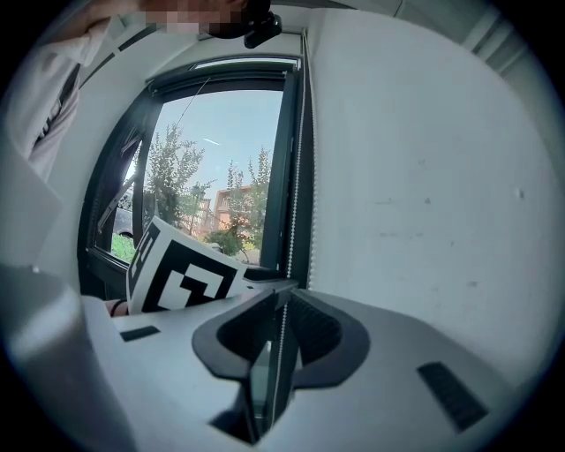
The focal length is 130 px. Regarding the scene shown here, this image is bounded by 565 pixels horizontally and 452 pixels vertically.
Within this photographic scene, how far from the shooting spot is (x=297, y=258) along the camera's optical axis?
210mm

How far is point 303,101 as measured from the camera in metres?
0.265

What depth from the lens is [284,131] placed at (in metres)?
0.287

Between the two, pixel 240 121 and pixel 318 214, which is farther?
pixel 240 121

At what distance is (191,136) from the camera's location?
1.428 feet

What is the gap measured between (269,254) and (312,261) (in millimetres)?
82

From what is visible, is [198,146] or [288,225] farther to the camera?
[198,146]

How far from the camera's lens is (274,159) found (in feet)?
0.897

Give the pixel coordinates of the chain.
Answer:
(297, 176)

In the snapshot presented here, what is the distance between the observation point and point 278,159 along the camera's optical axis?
27.3 cm

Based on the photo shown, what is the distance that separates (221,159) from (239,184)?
129mm

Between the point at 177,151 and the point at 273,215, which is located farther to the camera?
the point at 177,151

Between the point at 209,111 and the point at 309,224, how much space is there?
0.638 meters

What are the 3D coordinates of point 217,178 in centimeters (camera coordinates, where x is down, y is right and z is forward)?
(-16.5, -24.2, 45.2)

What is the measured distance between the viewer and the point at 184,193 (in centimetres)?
45.1

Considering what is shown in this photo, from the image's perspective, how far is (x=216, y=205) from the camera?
0.457 metres

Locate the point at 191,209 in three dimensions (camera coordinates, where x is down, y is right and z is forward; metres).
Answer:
(-0.052, -0.354, 0.455)

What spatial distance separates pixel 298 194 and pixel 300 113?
0.215 meters
